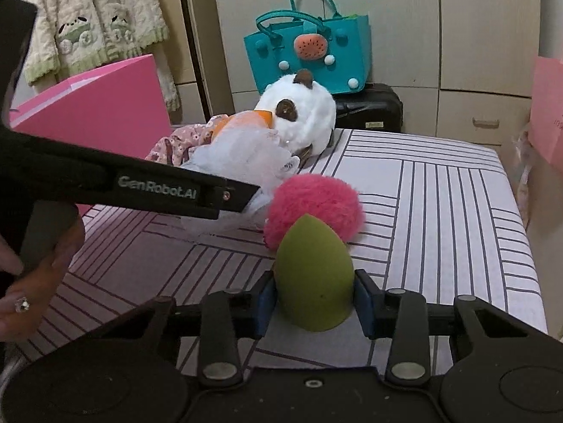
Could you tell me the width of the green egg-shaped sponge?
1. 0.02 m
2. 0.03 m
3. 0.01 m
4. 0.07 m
2. 0.03 m
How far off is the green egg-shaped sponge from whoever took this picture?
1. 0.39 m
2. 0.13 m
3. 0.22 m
2. 0.13 m
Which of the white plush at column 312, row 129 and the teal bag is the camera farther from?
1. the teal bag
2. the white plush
1. the teal bag
